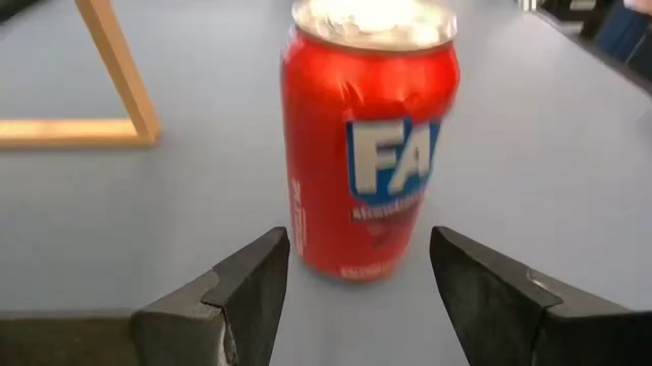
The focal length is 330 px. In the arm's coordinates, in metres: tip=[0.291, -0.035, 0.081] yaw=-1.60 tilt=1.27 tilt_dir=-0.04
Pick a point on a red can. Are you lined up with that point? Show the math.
Red can: at (370, 72)
Spot straight below the gripper: (347, 340)
Error right in the picture ≈ 0.000 m
Error up in the picture ≈ 0.020 m
Picture right, in the arm's axes = (cos(yaw), sin(yaw)) = (cos(-1.60), sin(-1.60)) = (-0.029, -1.000)
Picture up, in the arm's axes = (-sin(yaw), cos(yaw)) = (1.000, -0.029)
Move = error right × picture right + error up × picture up = 0.000 × (-0.029, -1.000) + 0.020 × (1.000, -0.029) = (0.020, -0.001) m
New position = tip + move = (0.291, -0.035) + (0.020, -0.001) = (0.311, -0.036) m
Distance to move = √(0.020² + (-0.001)²) = 0.02002 m
Lined up (within 0.02 m)? 0.02002 ≥ 0.02, so no
